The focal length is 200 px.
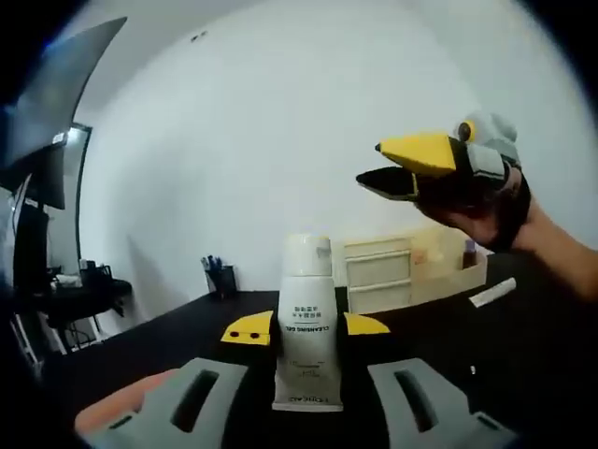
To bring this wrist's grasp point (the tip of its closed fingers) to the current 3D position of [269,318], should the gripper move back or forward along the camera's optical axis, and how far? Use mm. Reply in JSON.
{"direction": "back", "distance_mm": 27}

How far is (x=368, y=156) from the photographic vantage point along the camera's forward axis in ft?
1.817

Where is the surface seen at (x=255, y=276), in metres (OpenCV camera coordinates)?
(-0.157, 0.169, 0.624)

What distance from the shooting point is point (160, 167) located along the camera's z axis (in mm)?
714

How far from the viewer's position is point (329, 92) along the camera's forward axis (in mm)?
572

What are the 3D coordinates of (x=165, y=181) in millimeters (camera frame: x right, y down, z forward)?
(-603, -189, 703)

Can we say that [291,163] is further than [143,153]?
No

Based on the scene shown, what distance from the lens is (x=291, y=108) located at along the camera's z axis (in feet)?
1.961

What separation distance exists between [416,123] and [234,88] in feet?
2.353

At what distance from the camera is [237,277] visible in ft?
2.090

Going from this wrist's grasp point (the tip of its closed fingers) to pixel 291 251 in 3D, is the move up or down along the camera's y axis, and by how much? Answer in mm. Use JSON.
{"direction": "up", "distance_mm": 35}

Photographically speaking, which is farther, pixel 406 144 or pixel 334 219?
pixel 334 219

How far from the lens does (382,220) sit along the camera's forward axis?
551mm

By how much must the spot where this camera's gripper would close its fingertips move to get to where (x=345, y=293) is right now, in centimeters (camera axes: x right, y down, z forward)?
(11.8, 13.7, 38.8)

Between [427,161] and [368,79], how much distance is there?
0.686 meters

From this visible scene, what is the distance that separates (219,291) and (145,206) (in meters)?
0.615

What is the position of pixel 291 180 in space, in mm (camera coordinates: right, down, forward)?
(-34, -138, 598)

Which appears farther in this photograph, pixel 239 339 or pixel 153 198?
pixel 153 198

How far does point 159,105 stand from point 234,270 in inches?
40.37

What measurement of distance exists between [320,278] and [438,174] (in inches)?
3.61

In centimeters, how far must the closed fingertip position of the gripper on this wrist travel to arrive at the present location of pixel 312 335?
3.5

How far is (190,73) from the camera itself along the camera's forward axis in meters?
0.712

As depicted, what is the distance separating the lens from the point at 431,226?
0.519 metres

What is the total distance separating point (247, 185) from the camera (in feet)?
2.054

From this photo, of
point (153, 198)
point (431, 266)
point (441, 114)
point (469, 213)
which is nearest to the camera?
point (469, 213)

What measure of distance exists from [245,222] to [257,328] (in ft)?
1.868

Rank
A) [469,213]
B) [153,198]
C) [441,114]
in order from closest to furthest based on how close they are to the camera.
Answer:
[469,213]
[441,114]
[153,198]
